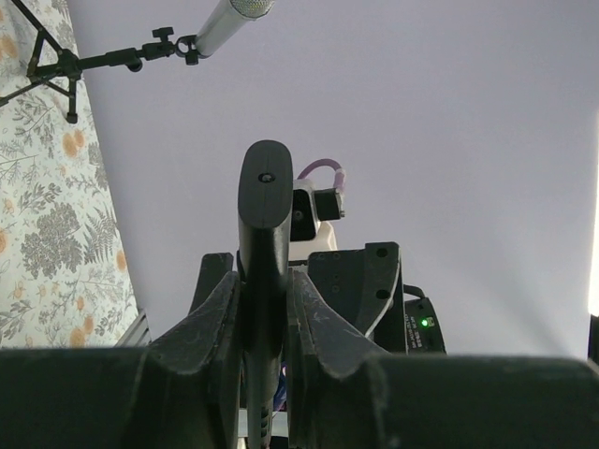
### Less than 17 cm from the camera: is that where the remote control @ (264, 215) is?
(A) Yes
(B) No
A

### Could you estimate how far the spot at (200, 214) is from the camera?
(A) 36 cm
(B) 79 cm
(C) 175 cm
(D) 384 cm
B

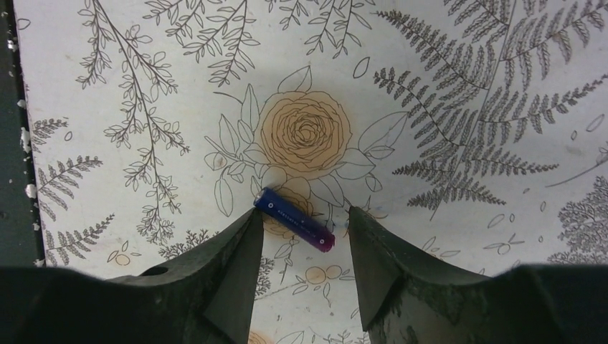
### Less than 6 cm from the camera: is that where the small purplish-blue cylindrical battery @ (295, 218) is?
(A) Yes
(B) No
B

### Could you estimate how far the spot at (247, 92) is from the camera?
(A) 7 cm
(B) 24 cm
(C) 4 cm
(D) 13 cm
D

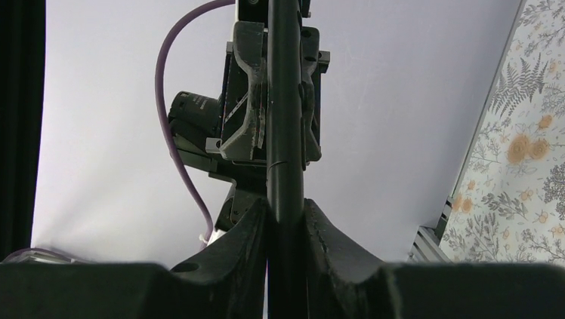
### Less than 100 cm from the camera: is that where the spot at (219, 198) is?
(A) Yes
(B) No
A

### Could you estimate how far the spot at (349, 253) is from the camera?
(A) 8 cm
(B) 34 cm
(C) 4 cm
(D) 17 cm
A

